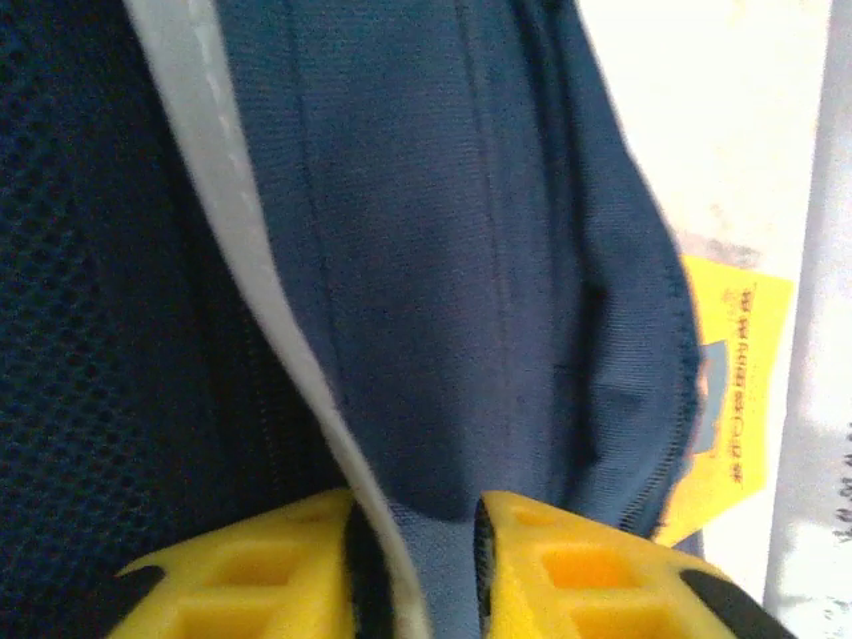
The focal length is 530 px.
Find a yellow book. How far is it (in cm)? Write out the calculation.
Location: (727, 400)
Endpoints: (713, 518), (738, 268)
Size in the image = sqrt((738 - 713)^2 + (518 - 268)^2) = 251 px
True size ≈ 14.3 cm
Distance from the camera = focal length * true size / size in the image = 530 * 14.3 / 251 = 30.2 cm
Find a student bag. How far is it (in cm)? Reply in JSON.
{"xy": [439, 265], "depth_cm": 9.9}
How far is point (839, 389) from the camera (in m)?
0.49
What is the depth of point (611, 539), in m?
0.07
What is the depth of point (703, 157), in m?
0.28
